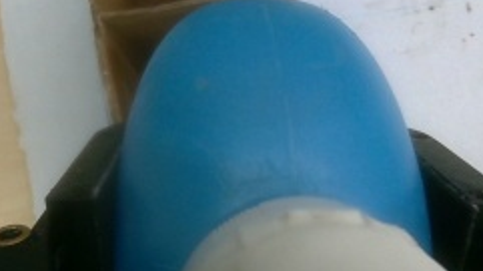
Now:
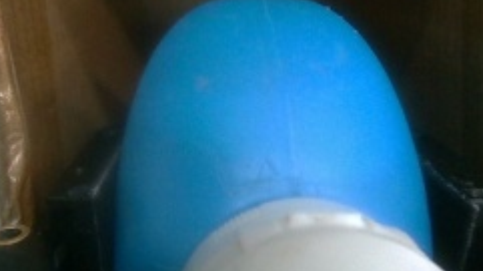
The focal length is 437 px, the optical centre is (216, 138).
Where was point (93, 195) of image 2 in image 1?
on the gripper
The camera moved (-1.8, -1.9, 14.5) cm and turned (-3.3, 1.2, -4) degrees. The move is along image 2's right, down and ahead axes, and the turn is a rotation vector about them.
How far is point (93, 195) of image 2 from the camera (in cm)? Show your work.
Match in image 1: it moves with the camera, so can't triangulate
Depth by eye: about 7.3 cm
